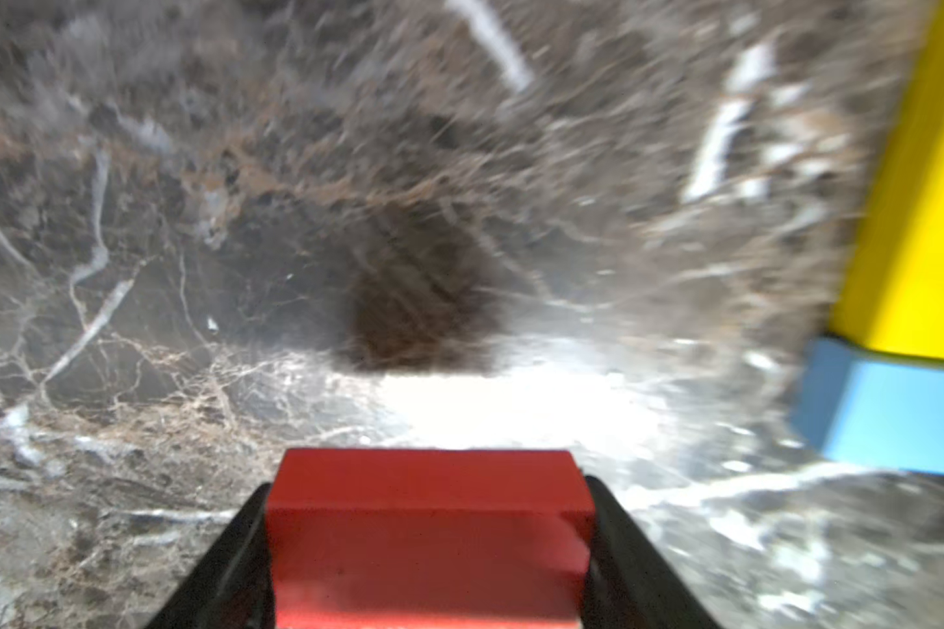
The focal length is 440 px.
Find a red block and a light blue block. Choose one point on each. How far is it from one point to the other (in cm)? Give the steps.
Red block: pixel (418, 540), depth ≈ 8.2 cm
Light blue block: pixel (885, 410), depth ≈ 11.2 cm
Gap in the image plane ≈ 12.1 cm
Depth gap = 11.2 − 8.2 = 3.0 cm
Total distance = √(gap in the image plane² + depth gap²) = √(12.1² + 3.0²) = 12.5 cm
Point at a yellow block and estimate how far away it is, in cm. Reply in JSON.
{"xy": [924, 237], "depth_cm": 10.4}
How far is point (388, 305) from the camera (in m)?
0.12
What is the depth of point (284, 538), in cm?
8.2
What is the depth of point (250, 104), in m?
0.11
